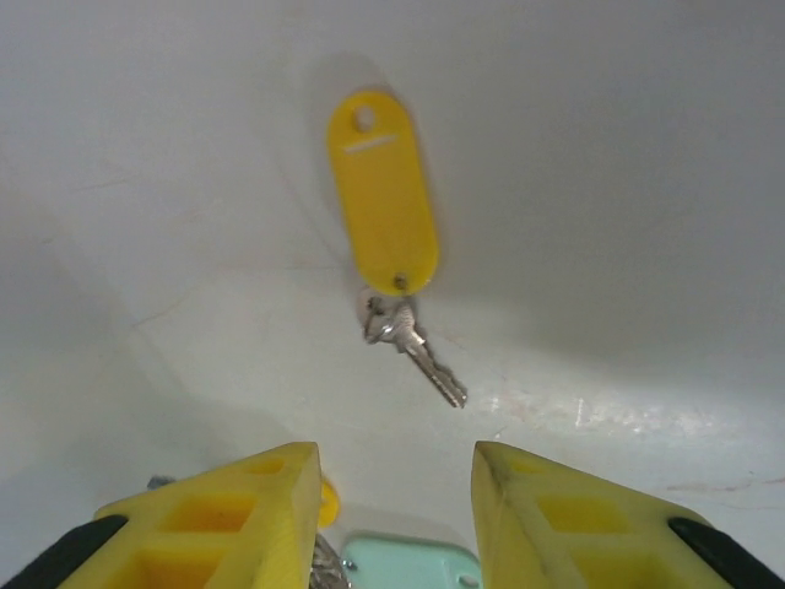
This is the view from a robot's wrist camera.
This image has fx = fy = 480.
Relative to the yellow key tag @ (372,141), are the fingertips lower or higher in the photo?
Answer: The fingertips are lower in the photo.
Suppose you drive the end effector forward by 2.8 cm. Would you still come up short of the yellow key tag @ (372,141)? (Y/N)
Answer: Y
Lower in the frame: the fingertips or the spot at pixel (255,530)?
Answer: In the frame, the spot at pixel (255,530) appears lower than the fingertips.
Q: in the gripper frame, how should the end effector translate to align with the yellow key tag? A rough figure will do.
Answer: Roughly 1 cm left and 5 cm up.
